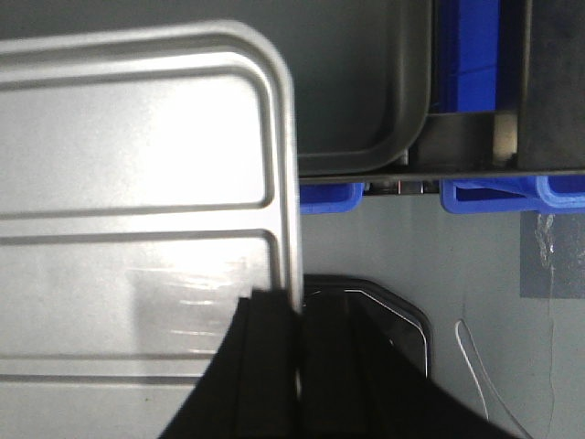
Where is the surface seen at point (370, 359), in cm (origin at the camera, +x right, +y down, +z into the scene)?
(1.4, 2.8, 8.2)

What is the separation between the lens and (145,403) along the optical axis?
0.141 m

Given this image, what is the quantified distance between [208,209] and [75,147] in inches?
1.70

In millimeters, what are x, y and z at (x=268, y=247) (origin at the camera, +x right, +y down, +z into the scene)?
(-7, 13, 132)

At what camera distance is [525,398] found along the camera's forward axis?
1.014 meters

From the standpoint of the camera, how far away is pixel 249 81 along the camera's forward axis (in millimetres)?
124

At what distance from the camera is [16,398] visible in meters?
0.149

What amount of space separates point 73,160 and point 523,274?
1.051 meters

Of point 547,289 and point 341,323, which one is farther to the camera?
point 547,289

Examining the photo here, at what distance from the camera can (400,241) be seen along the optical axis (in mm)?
995

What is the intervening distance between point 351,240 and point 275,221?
0.894 metres

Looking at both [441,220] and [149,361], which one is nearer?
[149,361]

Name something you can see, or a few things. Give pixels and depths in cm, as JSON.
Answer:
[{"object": "tray", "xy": [138, 165], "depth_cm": 13.1}]

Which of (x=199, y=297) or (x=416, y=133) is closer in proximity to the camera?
(x=199, y=297)

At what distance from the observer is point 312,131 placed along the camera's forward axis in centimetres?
25.0

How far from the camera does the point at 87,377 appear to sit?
0.144 m

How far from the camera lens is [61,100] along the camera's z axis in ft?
0.430

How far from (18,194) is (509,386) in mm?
1122
